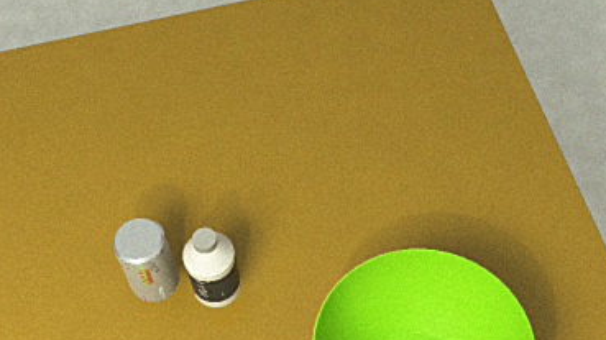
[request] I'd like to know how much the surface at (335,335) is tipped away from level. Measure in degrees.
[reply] 63
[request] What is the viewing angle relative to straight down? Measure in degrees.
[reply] 33
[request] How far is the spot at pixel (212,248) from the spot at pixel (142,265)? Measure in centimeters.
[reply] 9
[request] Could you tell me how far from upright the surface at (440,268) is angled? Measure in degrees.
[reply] 14
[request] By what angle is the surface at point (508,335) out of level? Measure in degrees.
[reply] 68
